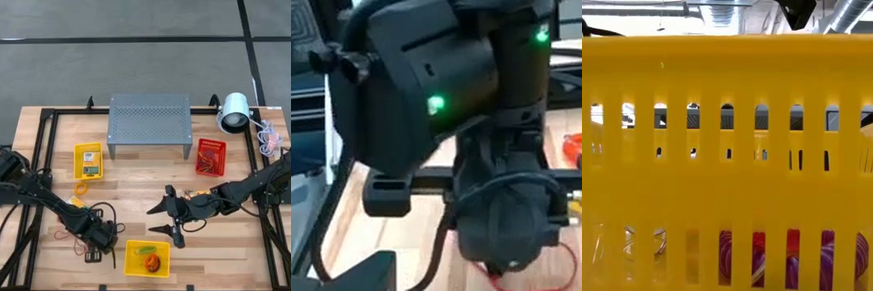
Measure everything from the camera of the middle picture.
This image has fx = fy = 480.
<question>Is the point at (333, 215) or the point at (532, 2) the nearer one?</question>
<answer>The point at (532, 2).</answer>
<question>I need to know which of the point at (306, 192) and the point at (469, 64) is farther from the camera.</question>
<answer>The point at (306, 192).</answer>
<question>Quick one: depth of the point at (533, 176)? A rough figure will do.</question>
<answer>27 centimetres.</answer>
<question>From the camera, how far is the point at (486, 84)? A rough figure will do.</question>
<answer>24 centimetres.</answer>
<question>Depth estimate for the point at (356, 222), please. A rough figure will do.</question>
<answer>46 centimetres.</answer>
